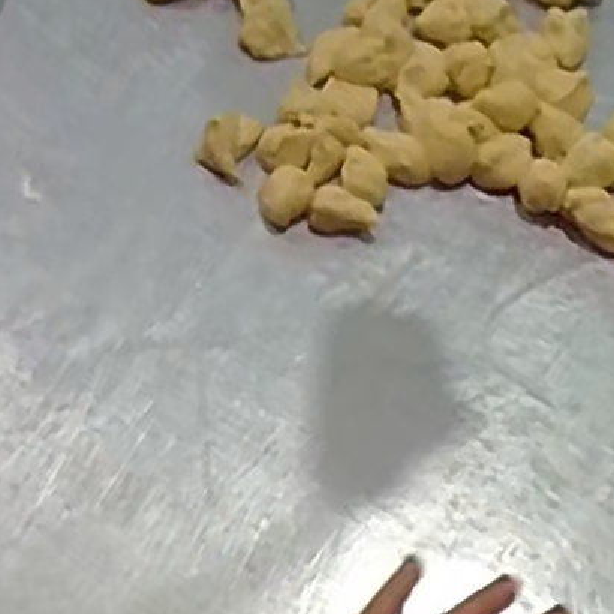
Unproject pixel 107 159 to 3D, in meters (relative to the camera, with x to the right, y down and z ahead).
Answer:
(-0.120, -0.088, 0.643)

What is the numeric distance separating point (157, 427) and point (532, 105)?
0.964ft

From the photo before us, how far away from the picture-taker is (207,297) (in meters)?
0.592

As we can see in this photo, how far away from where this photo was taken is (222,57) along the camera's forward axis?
0.697 meters

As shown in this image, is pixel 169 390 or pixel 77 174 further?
pixel 77 174

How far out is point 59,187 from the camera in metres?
0.634

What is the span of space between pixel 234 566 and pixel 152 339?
0.445ft

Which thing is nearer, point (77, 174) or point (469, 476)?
point (469, 476)

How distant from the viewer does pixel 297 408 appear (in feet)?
1.839

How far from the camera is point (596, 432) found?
55.9 centimetres

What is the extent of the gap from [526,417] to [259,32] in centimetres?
29.6

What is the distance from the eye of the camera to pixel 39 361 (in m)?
0.571

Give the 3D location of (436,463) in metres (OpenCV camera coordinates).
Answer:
(0.067, 0.081, 0.548)

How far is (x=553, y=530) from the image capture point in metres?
0.528

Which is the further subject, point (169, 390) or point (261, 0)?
point (261, 0)

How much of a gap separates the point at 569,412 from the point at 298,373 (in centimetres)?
14.4

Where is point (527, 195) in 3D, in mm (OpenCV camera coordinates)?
(127, -63, 631)

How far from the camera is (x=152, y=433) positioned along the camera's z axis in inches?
21.59

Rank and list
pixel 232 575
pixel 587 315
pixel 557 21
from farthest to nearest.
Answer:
pixel 557 21, pixel 587 315, pixel 232 575

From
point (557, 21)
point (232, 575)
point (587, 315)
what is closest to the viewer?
point (232, 575)

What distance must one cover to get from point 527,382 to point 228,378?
0.160 meters

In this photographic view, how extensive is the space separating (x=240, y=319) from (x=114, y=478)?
113mm

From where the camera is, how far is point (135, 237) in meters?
0.612
